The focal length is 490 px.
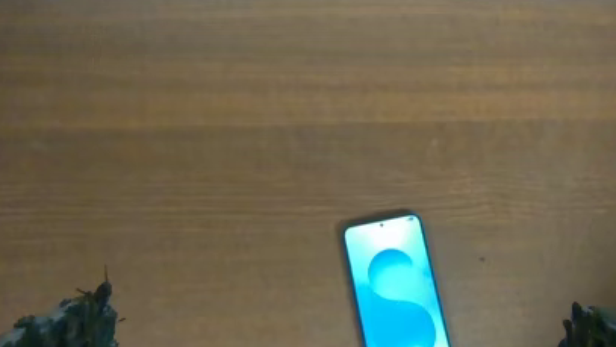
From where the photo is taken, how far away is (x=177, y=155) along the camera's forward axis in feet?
1.581

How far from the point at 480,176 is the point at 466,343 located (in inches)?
6.27

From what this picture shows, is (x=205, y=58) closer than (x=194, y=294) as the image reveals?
No

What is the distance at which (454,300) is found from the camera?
1.490ft

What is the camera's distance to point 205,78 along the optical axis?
0.500m

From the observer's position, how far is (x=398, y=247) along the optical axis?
456 millimetres

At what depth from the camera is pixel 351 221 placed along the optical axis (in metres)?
0.470

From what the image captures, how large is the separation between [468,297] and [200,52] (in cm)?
35.7

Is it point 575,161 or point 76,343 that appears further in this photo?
point 575,161

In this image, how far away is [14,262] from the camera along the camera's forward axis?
1.499 ft

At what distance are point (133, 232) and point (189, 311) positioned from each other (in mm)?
88

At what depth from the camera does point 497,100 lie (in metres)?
0.501

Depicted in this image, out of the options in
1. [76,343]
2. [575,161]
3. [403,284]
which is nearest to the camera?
[76,343]

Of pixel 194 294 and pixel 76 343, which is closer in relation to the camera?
pixel 76 343

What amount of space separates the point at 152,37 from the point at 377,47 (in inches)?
9.12

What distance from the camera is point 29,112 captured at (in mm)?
488

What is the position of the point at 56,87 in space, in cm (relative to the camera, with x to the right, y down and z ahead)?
(-24.3, -8.4, 49.5)

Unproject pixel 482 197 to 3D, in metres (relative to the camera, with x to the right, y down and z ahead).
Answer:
(0.173, 0.024, 0.477)

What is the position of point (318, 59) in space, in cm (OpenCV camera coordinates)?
(1.2, -11.8, 50.7)

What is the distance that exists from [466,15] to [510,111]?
118 millimetres

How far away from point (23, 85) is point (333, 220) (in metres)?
0.327

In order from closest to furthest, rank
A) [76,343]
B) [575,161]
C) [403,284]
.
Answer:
[76,343]
[403,284]
[575,161]

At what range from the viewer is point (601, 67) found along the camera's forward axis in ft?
1.681
